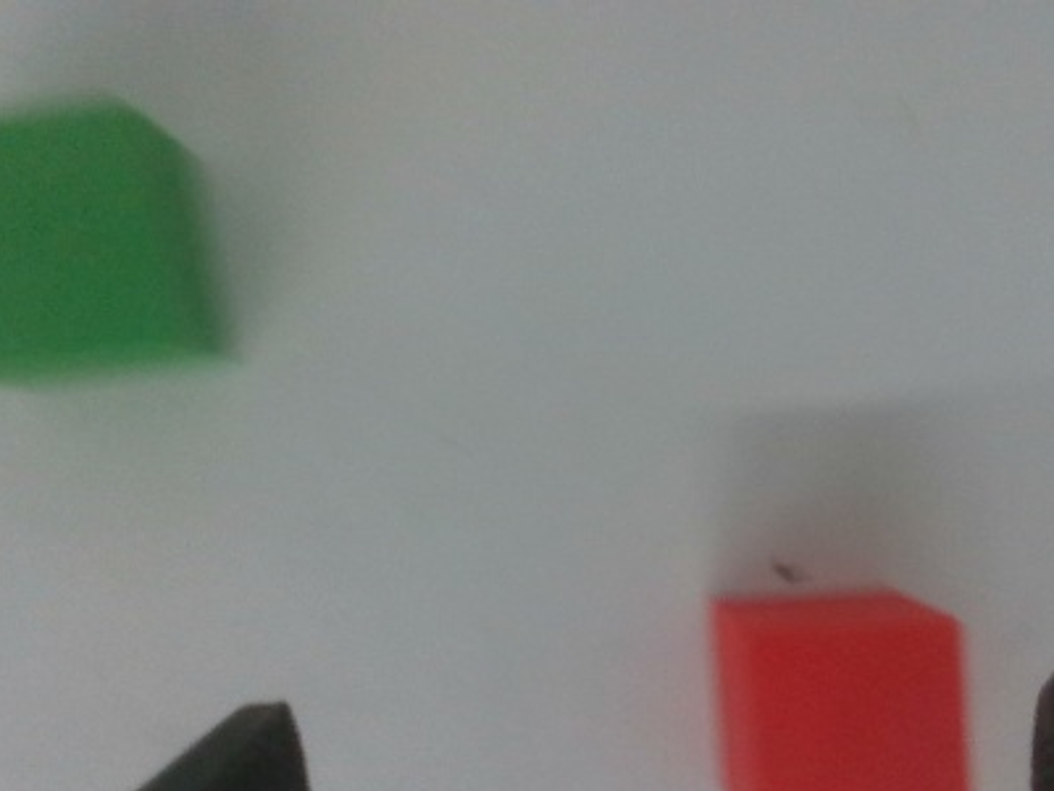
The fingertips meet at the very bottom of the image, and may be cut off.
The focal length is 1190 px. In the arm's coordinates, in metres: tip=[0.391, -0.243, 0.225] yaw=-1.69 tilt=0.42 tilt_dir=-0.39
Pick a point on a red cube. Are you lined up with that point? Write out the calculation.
Red cube: at (842, 660)
Going straight down, the gripper lands at: (590, 613)
Gap right in the image ≈ 0.046 m
Gap up in the image ≈ -0.007 m
Image right, in the arm's axes = (cos(yaw), sin(yaw)) = (cos(-1.69), sin(-1.69)) = (-0.119, -0.993)
Image up, in the arm's axes = (-sin(yaw), cos(yaw)) = (0.993, -0.119)
Move = gap right · image right + gap up · image up = 0.046 · (-0.119, -0.993) + (-0.007) · (0.993, -0.119) = (-0.012, -0.045) m
Target = tip + move = (0.391, -0.243) + (-0.012, -0.045) = (0.379, -0.288) m
Length of the move = √((-0.012)² + (-0.045)²) = 0.047 m
Lined up (within 0.02 m)? 0.047 ≥ 0.02, so no
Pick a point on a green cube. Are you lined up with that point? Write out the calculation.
Green cube: at (48, 195)
Going straight down, the gripper lands at: (590, 613)
Gap right in the image ≈ -0.104 m
Gap up in the image ≈ 0.091 m
Image right, in the arm's axes = (cos(yaw), sin(yaw)) = (cos(-1.69), sin(-1.69)) = (-0.119, -0.993)
Image up, in the arm's axes = (-sin(yaw), cos(yaw)) = (0.993, -0.119)
Move = gap right · image right + gap up · image up = -0.104 · (-0.119, -0.993) + 0.091 · (0.993, -0.119) = (0.103, 0.092) m
Target = tip + move = (0.391, -0.243) + (0.103, 0.092) = (0.494, -0.151) m
Length of the move = √(0.103² + 0.092²) = 0.138 m
Lined up (within 0.02 m)? 0.138 ≥ 0.02, so no
